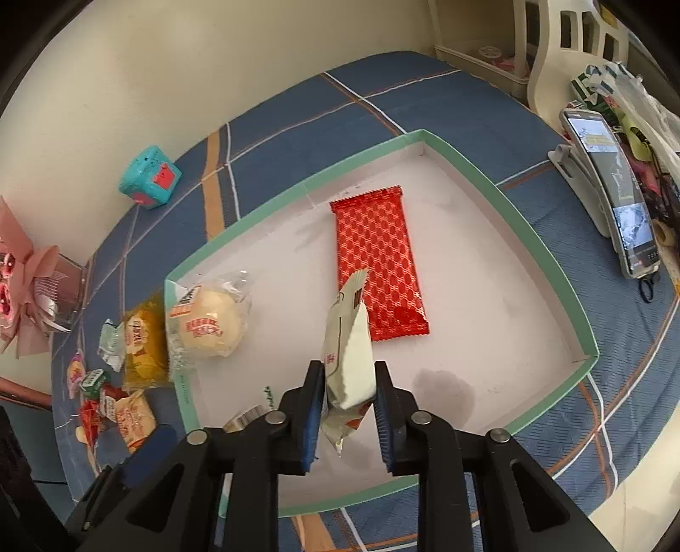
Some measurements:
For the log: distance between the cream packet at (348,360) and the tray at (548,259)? About 14.8 cm.
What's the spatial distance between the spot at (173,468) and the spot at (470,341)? About 17.2 cm.
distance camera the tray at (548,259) About 13.4 cm.
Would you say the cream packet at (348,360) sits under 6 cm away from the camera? No.
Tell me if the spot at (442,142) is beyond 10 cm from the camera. Yes.
